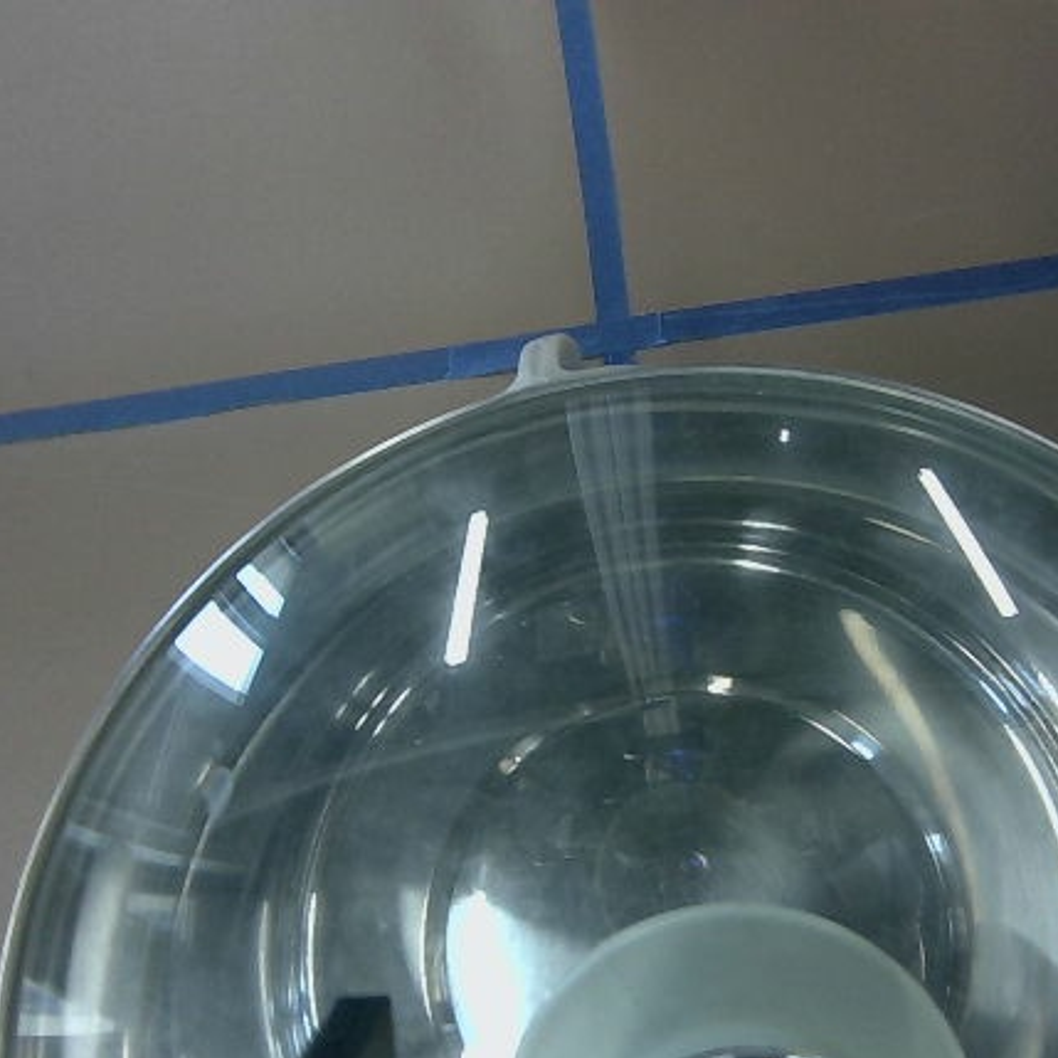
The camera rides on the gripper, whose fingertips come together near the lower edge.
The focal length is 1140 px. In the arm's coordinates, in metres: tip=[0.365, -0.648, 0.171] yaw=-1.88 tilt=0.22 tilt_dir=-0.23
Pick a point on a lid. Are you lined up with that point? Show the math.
Lid: pixel (580, 713)
Where the gripper would land: (735, 1012)
Offset right in the image ≈ -0.031 m
Offset up in the image ≈ 0.044 m
Image right, in the arm's axes = (cos(yaw), sin(yaw)) = (cos(-1.88), sin(-1.88)) = (-0.304, -0.953)
Image up, in the arm's axes = (-sin(yaw), cos(yaw)) = (0.953, -0.304)
Move = offset right × image right + offset up × image up = -0.031 × (-0.304, -0.953) + 0.044 × (0.953, -0.304) = (0.051, 0.016) m
Target = tip + move = (0.365, -0.648) + (0.051, 0.016) = (0.416, -0.632) m
Distance to move = √(0.051² + 0.016²) = 0.053 m
Lined up (within 0.02 m)? 0.053 ≥ 0.02, so no
